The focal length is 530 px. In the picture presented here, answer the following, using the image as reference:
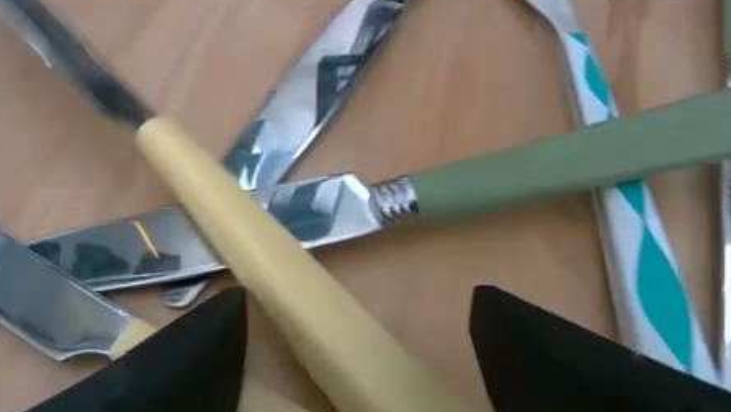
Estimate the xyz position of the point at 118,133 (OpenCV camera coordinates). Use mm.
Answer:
(-65, -19, 133)

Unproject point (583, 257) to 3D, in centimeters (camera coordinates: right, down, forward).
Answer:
(5.2, 1.3, 13.5)

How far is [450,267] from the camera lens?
128 millimetres

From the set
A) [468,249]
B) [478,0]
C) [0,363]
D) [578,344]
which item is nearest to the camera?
[578,344]

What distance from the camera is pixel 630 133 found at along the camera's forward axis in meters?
0.136

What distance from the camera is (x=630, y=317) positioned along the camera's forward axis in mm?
121

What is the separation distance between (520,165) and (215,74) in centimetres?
8.6

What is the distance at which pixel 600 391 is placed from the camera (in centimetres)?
6.9

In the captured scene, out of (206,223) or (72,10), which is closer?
(206,223)

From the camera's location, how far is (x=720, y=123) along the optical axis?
0.139 metres

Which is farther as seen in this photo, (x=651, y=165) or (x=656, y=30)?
(x=656, y=30)

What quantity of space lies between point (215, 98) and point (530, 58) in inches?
3.78

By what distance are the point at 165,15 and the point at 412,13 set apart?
0.077 meters

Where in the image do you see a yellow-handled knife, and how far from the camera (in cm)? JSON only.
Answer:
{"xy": [303, 353], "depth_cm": 10.0}

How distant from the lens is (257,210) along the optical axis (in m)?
0.115

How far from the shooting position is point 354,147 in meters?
0.142

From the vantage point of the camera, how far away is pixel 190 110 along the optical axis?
0.460 feet
